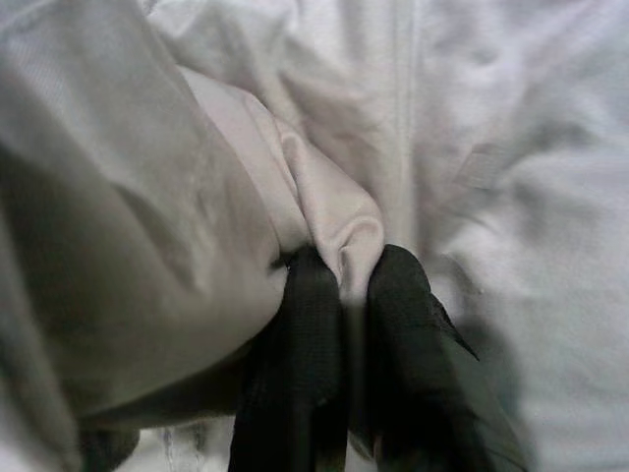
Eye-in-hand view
> So how far away from us is the surface at column 404, row 202 in this picture (cm)? Leave out the unit.
9.9
> Please report the distance between the lens and the surface at column 270, row 220. (Unit: cm) Leave out the unit.
8.2
> Report the point-to-point distance between the surface at column 401, row 204 and the surface at column 260, row 169. (Unit: cm) Leave out the unit.
3.6
> Who is nearer to the camera, the surface at column 9, row 332 or the surface at column 404, row 101?
surface at column 9, row 332
> How far away does the surface at column 260, row 169 sit from the point where this was shot (cm)? Leave out the unit.
8.5
> Estimate, in the real 3D scene, the distance from the surface at column 404, row 202 to the surface at column 9, row 332. (Unit: cm) Leave out the unit.
8.6
> For the log: distance between the surface at column 255, row 106 and the surface at column 270, row 220 (cm)? Leave out the unit.
3.0
